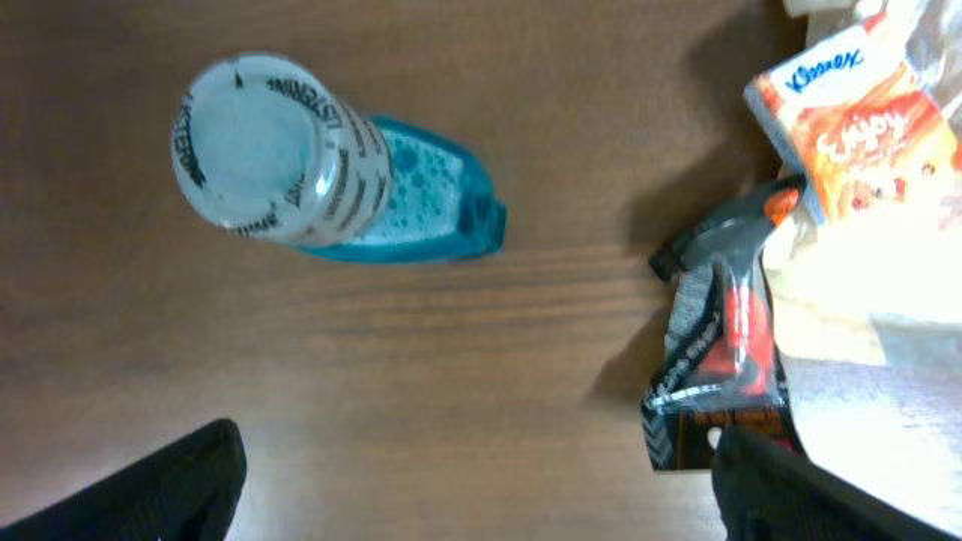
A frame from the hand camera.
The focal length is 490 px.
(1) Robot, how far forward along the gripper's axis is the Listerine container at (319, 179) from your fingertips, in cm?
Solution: 0.8 cm or so.
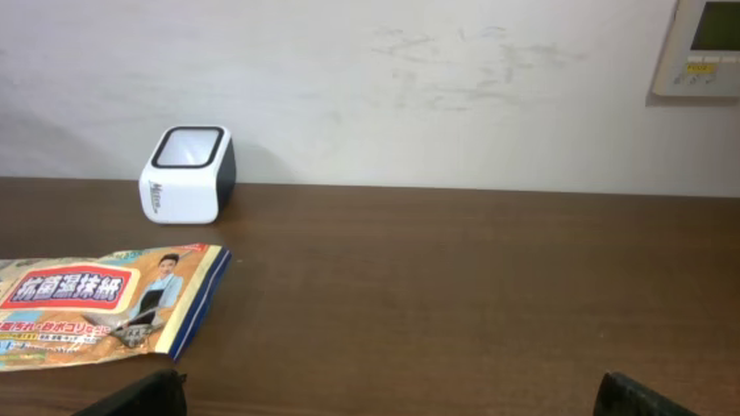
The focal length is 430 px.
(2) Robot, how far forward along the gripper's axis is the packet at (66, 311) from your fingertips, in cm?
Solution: 19.9 cm or so.
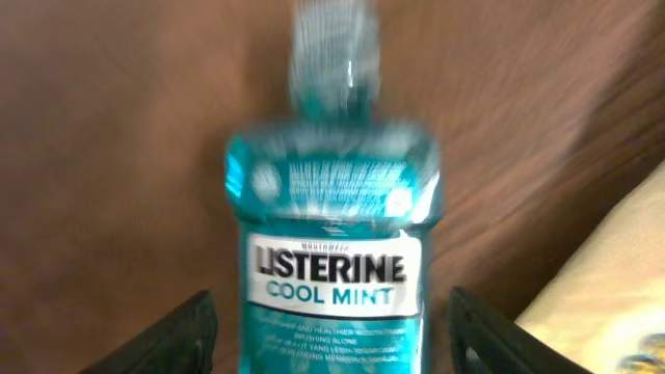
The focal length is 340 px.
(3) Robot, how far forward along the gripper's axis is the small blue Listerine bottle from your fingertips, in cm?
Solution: 2.6 cm or so.
